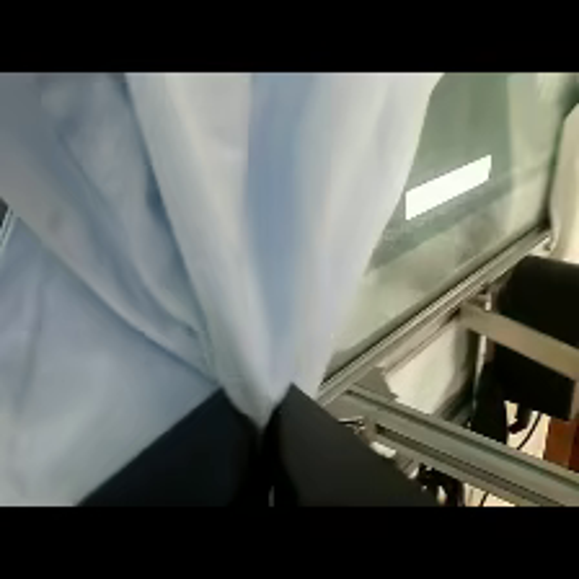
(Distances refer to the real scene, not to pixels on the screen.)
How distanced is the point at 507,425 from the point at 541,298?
12.4 cm

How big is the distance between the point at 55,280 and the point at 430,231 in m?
0.307

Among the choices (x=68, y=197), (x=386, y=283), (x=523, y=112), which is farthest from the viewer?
(x=523, y=112)

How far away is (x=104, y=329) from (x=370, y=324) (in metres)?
0.220

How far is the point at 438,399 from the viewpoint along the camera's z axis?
537 millimetres

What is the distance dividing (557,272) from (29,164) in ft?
1.528

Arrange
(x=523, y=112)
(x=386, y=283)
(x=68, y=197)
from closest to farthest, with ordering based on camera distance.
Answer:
(x=68, y=197) < (x=386, y=283) < (x=523, y=112)

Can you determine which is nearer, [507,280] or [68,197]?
[68,197]

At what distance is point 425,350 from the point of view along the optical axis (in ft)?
1.572

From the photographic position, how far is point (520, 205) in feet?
1.958

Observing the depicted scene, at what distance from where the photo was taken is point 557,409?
0.532 m

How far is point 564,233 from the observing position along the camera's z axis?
64.3cm

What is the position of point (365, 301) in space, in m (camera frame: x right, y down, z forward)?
(0.063, 0.001, 0.410)

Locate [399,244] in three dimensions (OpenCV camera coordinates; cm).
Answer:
(8.9, -3.8, 42.9)

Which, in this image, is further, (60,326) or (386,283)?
(386,283)

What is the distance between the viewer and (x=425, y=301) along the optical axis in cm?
47.8

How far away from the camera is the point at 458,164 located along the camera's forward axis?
47.2 centimetres

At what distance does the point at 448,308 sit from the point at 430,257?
47 mm

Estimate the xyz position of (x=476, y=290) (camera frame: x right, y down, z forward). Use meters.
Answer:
(0.176, -0.008, 0.527)

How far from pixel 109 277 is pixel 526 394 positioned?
1.432 ft

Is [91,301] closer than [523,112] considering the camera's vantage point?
Yes

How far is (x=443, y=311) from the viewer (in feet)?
1.581

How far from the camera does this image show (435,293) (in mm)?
489
